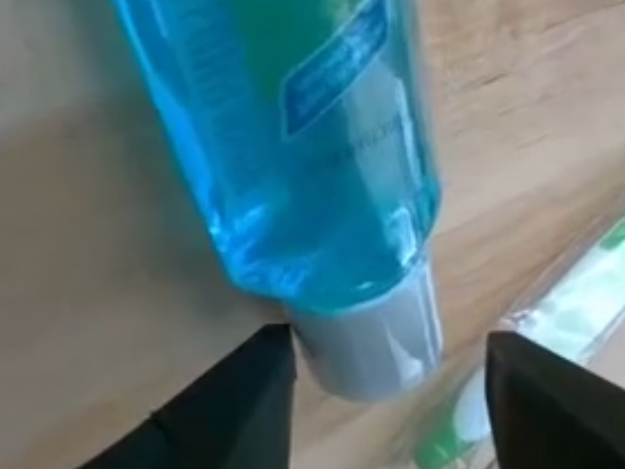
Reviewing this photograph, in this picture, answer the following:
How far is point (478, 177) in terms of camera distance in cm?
13.1

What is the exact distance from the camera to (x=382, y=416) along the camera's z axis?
0.14 metres

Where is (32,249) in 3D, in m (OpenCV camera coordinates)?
(-0.035, 0.002, 0.091)

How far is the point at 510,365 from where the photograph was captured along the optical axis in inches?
3.71

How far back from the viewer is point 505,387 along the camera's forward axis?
3.79 inches

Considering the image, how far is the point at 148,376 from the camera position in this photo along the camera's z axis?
0.360 ft

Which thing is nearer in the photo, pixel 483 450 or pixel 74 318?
pixel 74 318

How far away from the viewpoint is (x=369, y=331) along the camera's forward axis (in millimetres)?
99

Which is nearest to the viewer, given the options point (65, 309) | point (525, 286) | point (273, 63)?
point (273, 63)

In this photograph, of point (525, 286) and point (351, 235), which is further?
point (525, 286)

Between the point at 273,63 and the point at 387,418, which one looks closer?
the point at 273,63

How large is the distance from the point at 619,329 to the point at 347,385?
10.9 cm

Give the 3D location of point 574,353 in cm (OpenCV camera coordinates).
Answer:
(5.5, 2.5, 15.1)

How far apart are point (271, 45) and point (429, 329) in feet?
0.17

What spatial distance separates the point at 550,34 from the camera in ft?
0.41

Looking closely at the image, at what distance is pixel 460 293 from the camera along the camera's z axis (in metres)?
0.14

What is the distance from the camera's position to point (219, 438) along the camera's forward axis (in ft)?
0.23

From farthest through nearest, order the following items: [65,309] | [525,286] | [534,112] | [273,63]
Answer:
[525,286] > [534,112] > [65,309] > [273,63]

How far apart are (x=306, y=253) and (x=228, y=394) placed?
19 millimetres

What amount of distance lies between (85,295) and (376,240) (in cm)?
4.0

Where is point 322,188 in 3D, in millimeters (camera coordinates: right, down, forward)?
(1, -5, 85)

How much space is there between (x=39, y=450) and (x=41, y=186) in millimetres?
41

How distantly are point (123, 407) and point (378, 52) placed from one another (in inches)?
2.58
